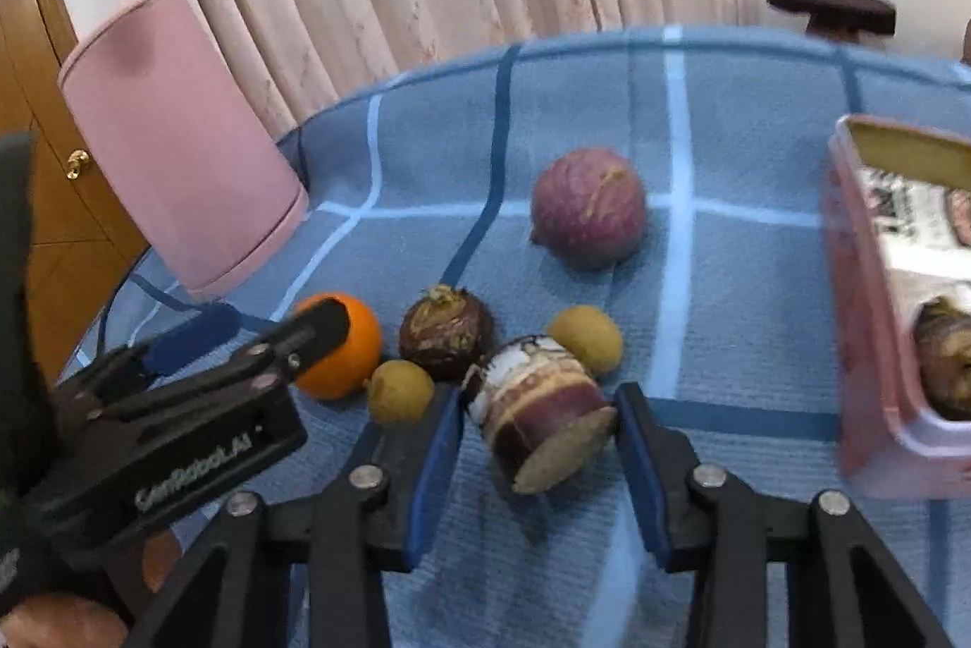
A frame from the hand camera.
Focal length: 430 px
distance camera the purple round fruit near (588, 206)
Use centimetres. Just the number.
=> 15.7
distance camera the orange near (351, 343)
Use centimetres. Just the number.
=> 15.7
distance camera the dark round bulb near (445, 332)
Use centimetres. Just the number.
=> 15.6
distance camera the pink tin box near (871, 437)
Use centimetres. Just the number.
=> 8.4
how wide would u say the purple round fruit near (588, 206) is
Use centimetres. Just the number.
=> 4.7
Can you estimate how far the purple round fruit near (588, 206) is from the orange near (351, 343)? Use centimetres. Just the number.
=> 10.5
